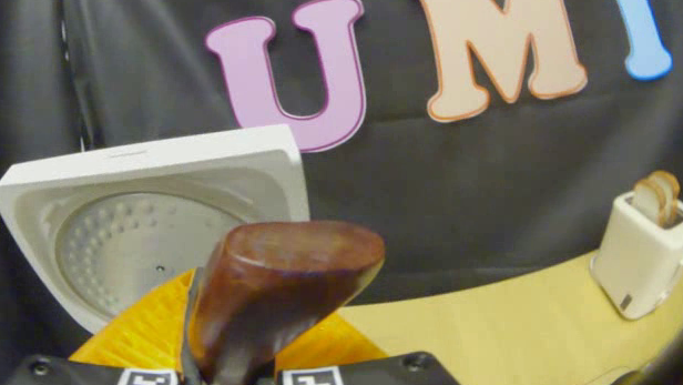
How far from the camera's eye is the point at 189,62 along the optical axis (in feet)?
1.849

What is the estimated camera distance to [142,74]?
55.5 cm

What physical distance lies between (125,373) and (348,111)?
22.78 inches

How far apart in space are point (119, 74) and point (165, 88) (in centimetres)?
10.7

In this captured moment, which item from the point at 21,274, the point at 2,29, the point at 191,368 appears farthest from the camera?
the point at 21,274

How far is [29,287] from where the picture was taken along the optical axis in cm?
48.5

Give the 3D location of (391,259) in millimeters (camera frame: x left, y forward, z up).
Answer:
(-107, 706, -152)

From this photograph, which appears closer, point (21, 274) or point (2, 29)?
point (2, 29)

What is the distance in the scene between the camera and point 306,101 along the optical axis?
1.964 ft

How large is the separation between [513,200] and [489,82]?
0.255 metres

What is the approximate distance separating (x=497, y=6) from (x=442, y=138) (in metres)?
0.291

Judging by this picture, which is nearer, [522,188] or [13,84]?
[13,84]

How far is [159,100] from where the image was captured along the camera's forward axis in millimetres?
575

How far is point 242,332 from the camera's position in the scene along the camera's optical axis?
0.066 metres

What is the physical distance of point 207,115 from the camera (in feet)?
1.970

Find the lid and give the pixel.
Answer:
(159, 219)

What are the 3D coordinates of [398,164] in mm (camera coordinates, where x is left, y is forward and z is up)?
(-103, 631, 52)

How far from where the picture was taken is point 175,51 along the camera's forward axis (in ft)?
1.811

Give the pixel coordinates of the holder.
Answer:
(644,247)
